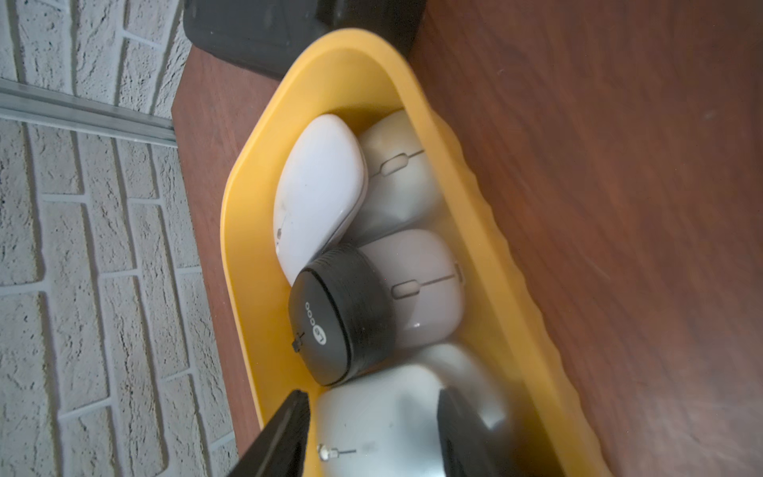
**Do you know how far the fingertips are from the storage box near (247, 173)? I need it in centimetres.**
13.8

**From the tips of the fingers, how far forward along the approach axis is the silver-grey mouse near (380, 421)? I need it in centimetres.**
0.9

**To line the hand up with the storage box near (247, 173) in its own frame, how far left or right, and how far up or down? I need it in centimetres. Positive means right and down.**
-7.8, -5.1

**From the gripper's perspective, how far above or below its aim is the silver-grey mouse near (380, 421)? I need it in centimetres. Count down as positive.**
+2.8

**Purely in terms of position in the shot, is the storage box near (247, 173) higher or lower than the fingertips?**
higher

